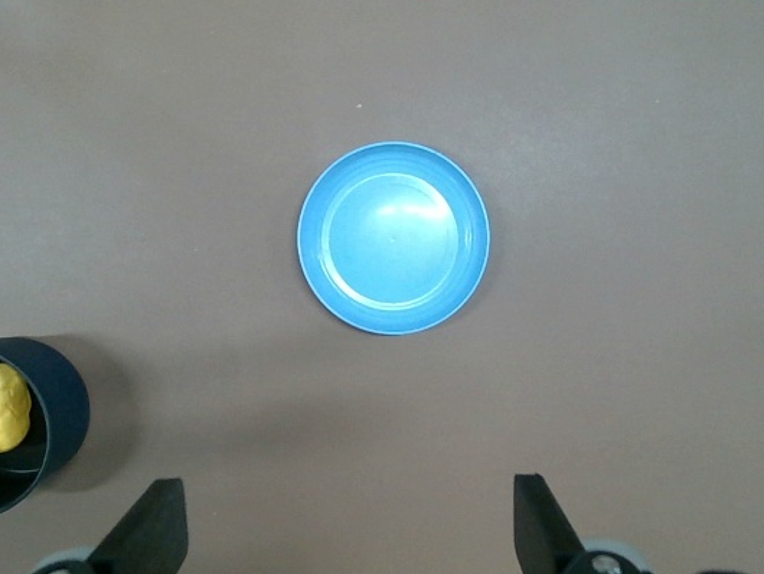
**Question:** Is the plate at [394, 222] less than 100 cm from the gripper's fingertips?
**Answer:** yes

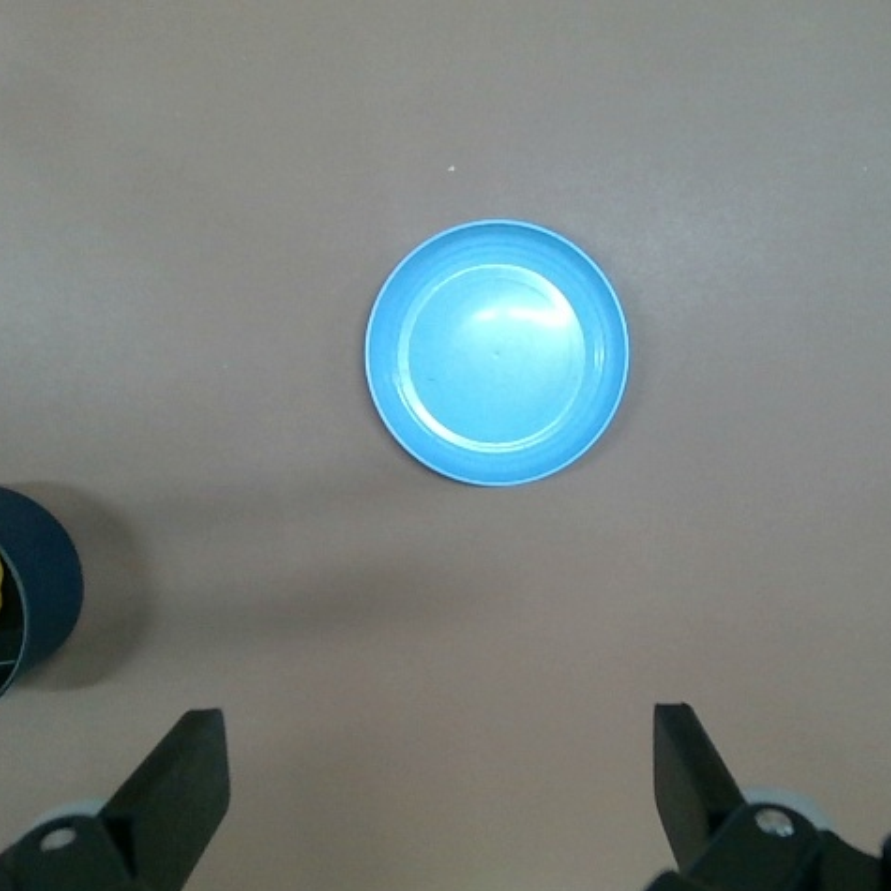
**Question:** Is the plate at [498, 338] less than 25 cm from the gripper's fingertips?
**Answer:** no

